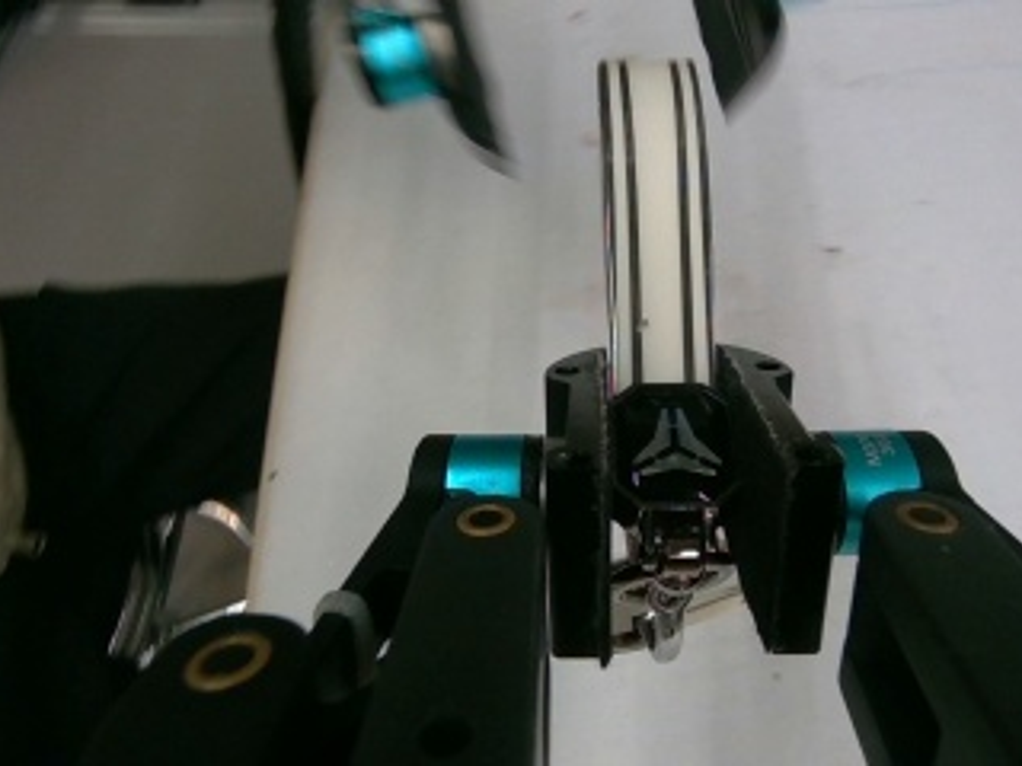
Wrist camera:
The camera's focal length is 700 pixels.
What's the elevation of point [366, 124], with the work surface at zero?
Its height is 0.000 m.
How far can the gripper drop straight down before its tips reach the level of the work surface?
I'd estimate 0.173 m.
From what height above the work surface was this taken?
The camera is at 0.277 m.
